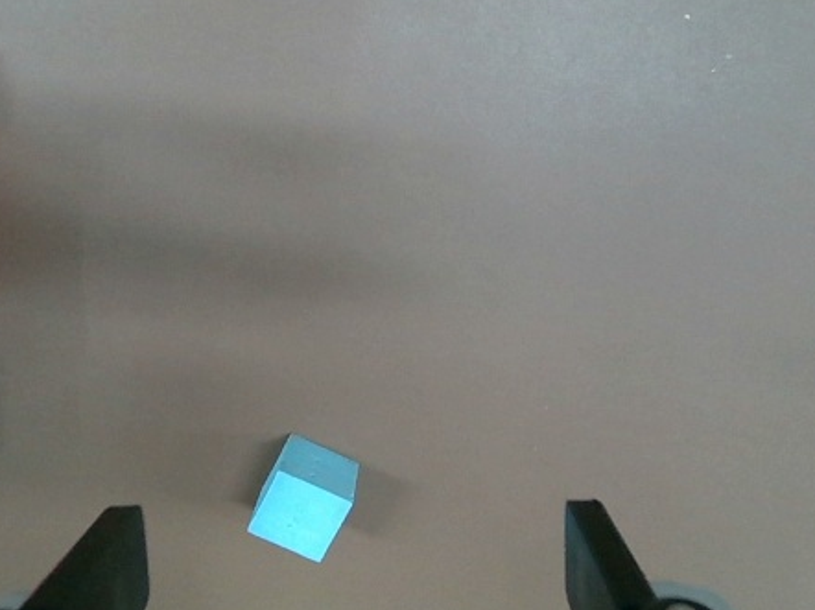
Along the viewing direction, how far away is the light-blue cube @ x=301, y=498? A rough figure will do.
0.53m.
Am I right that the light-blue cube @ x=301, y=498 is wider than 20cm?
No.
